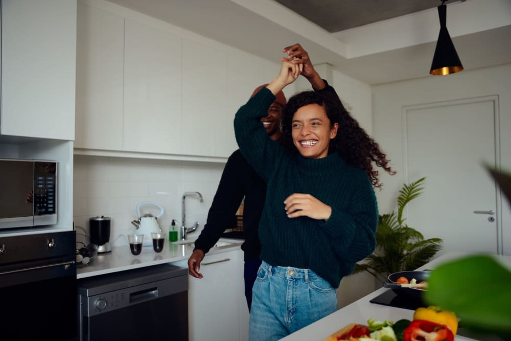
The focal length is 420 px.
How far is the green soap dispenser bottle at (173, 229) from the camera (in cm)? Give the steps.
Endpoints: (173, 219), (173, 242)
Real span ~ 17.4 cm
Span in pixels = 242 - 219 = 23 px
Depth = focal length * real span / span in pixels = 420 * 17.4 / 23 = 317.7 cm
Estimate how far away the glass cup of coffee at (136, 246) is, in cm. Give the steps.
Endpoints: (135, 234), (135, 255)
Real span ~ 12.8 cm
Span in pixels = 255 - 234 = 21 px
Depth = focal length * real span / span in pixels = 420 * 12.8 / 21 = 256.0 cm
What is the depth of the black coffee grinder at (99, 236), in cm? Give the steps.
Endpoints: (99, 216), (100, 253)
Real span ~ 23.5 cm
Span in pixels = sqrt((100 - 99)**2 + (253 - 216)**2) = 37 px
Depth = focal length * real span / span in pixels = 420 * 23.5 / 37 = 266.8 cm
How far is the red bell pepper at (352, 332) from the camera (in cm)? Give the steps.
Endpoints: (337, 338), (369, 330)
Real span ~ 7.0 cm
Span in pixels = sqrt((369 - 337)**2 + (338 - 330)**2) = 33 px
Depth = focal length * real span / span in pixels = 420 * 7.0 / 33 = 89.1 cm
